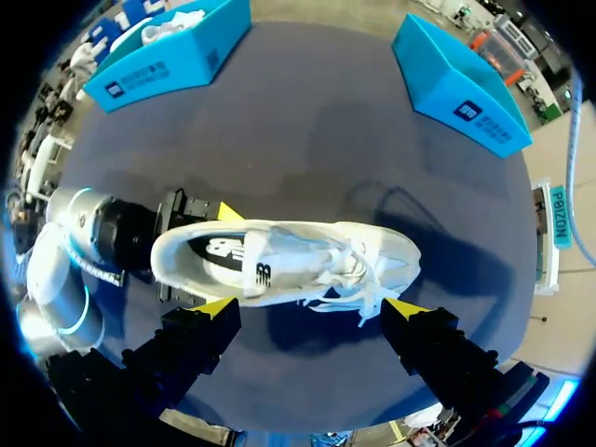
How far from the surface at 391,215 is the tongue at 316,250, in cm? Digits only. 16.6
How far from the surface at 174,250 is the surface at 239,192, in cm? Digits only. 12.9
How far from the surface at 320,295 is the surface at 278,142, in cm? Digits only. 21.8
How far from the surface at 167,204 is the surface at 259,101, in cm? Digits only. 22.1
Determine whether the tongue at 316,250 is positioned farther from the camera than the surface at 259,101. No.
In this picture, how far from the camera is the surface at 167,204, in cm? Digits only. 18.0
